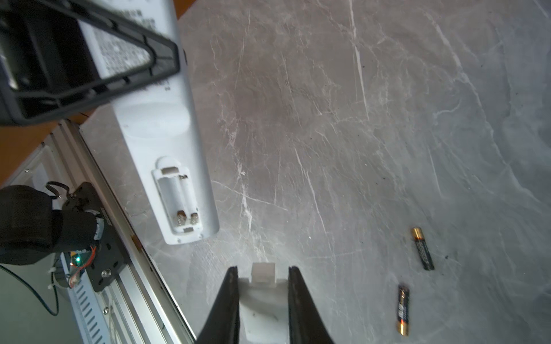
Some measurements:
relative depth point (228, 46) wrt point (279, 285) (m)	0.315
